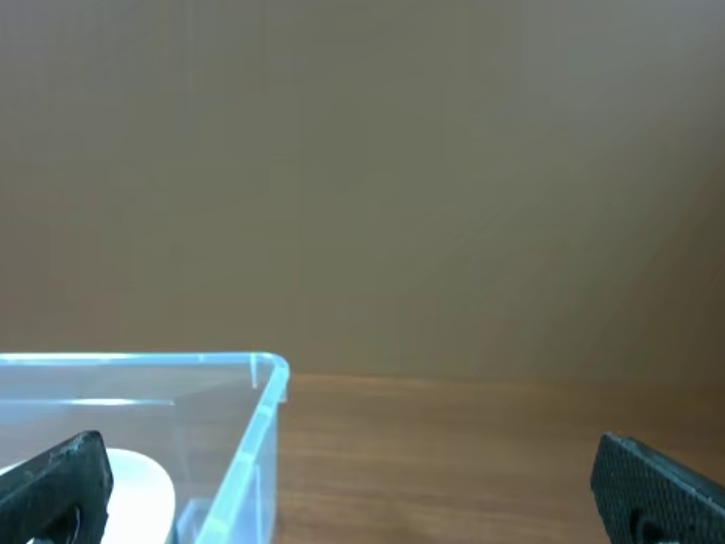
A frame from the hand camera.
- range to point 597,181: 0.56m
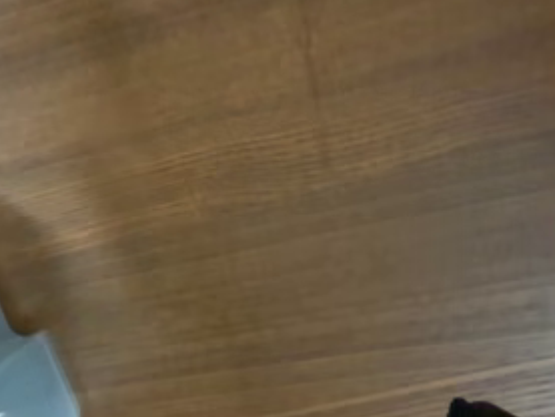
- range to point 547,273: 0.38m
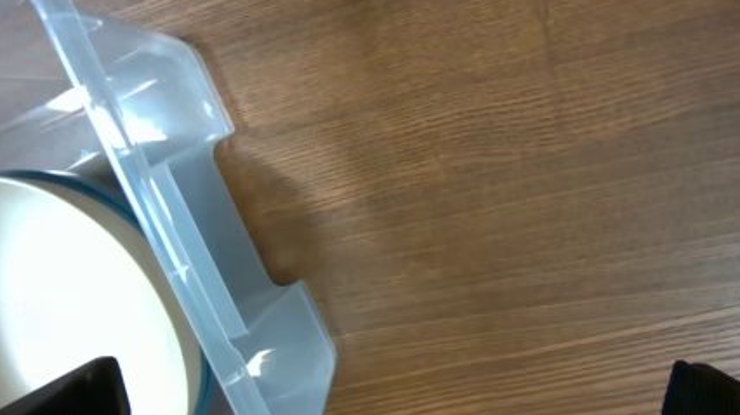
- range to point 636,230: 0.32m
